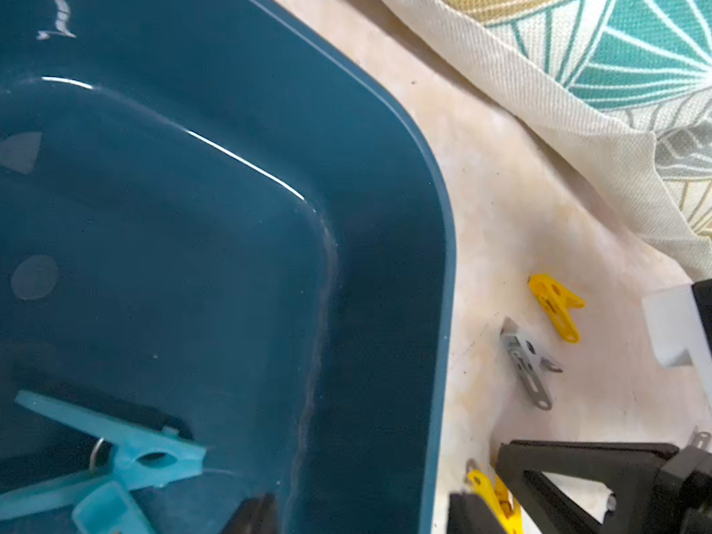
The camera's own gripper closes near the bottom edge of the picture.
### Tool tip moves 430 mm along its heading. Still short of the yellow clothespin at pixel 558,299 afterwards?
Nope.

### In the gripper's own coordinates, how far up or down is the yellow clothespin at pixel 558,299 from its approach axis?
The TCP, moving up or down in the gripper's own frame to center on the yellow clothespin at pixel 558,299, needs to go 66 mm down.

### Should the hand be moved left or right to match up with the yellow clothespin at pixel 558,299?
Aligning the TCP with the yellow clothespin at pixel 558,299 requires a shift to the right.

